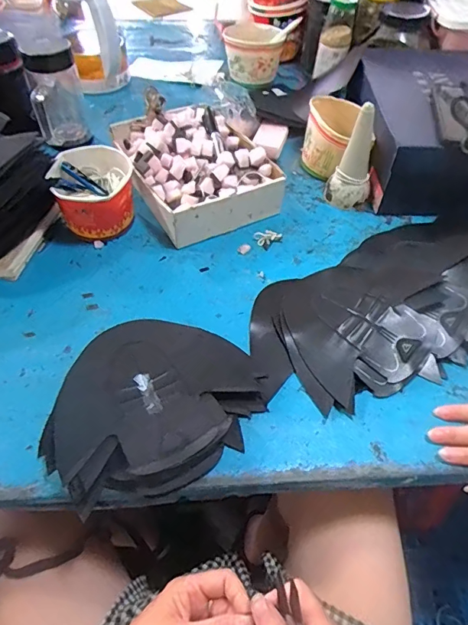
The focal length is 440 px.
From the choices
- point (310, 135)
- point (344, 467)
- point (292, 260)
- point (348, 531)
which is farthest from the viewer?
point (310, 135)

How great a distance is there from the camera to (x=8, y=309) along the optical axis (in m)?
0.543

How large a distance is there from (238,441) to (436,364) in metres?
0.242

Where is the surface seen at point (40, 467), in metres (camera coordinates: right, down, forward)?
(-0.186, 0.149, 0.424)

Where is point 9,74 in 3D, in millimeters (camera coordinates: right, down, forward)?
(-383, -405, 749)

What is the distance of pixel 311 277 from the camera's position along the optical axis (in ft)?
1.888

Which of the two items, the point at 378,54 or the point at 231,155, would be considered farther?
the point at 378,54

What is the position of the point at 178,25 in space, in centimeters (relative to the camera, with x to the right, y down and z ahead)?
(-15.0, -77.3, 118.7)

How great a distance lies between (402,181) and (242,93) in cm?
34.0

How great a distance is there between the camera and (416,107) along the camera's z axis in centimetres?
67.5

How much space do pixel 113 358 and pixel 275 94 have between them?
28.28 inches

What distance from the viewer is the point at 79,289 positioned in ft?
1.867

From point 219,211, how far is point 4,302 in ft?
0.985

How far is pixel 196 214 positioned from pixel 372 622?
501 millimetres

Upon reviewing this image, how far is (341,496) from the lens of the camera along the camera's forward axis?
0.548m

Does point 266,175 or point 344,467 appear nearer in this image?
point 344,467

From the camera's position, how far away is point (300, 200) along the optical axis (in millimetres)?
699

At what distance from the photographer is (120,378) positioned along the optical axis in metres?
0.445

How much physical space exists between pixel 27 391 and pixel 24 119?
0.399 meters

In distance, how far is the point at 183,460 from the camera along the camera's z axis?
15.53 inches

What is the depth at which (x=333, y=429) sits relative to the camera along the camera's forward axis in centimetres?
45.5

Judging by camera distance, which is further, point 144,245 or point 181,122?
point 181,122

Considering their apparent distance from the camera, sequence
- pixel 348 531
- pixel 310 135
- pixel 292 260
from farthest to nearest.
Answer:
1. pixel 310 135
2. pixel 292 260
3. pixel 348 531
